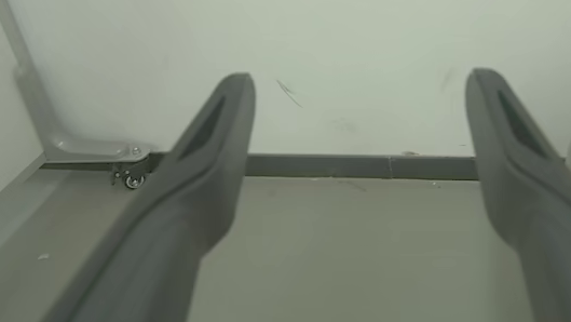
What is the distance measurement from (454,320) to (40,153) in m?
0.884

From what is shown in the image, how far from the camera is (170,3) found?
93.5cm

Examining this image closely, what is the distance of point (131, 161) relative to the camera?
1.124m

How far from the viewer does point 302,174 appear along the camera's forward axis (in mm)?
1069

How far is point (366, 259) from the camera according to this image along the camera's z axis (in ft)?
2.855

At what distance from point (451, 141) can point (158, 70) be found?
1.840ft

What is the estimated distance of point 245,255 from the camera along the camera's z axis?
93.1 centimetres

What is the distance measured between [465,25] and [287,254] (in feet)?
1.539

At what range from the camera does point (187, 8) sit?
93.0cm

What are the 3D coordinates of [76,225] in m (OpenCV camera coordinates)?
(-0.406, 0.120, 1.086)

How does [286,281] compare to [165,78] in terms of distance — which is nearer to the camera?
[286,281]

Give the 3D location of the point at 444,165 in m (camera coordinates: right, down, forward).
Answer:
(0.285, 0.007, 0.962)

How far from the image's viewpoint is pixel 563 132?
0.850 meters

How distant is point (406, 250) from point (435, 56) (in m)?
0.317

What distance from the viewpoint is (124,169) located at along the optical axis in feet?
3.740

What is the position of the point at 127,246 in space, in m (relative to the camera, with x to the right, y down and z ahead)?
(-0.022, 0.012, 0.079)

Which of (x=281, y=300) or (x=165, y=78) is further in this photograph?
(x=165, y=78)

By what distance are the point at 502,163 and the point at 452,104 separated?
84.2 centimetres

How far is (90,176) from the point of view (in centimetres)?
121.0

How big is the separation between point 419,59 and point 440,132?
14.6cm
